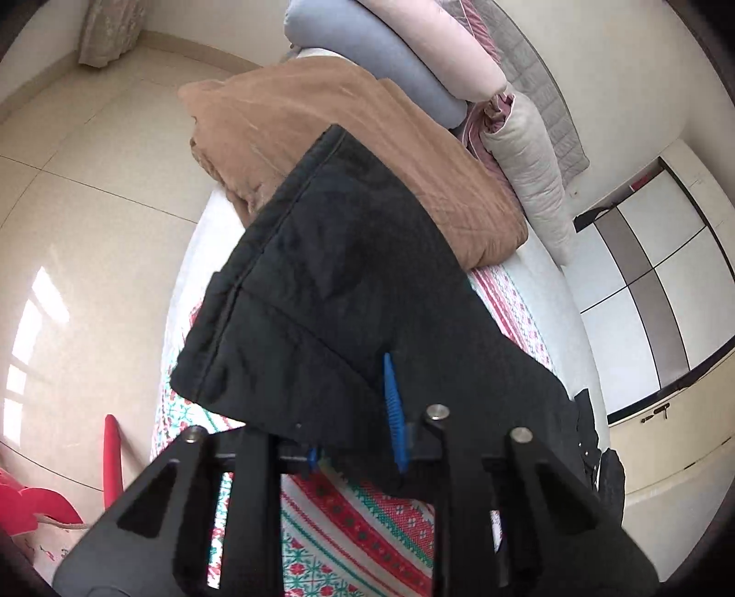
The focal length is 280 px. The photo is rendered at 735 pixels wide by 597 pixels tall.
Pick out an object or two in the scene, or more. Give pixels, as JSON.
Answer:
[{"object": "brown pillow", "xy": [298, 103]}, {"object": "red stool", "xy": [27, 495]}]

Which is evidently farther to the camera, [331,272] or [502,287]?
[502,287]

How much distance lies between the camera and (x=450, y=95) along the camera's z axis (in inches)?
25.72

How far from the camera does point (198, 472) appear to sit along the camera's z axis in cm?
5.1

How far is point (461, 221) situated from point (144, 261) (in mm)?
617

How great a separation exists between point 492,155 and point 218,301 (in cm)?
107.4

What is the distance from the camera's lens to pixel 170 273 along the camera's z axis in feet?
1.729

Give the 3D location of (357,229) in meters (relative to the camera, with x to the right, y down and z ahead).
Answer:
(0.000, -0.026, 0.120)

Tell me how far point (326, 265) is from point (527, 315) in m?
0.433

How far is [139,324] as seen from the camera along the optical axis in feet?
1.467

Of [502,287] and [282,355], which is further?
[502,287]

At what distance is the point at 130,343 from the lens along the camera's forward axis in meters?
0.419

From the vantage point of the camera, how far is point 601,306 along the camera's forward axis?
1.617 meters

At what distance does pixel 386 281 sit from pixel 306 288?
51 mm

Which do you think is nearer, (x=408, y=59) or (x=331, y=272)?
(x=331, y=272)

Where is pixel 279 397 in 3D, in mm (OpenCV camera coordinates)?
(-22, 29, 73)

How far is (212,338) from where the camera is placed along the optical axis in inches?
2.59

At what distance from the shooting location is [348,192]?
0.396 ft
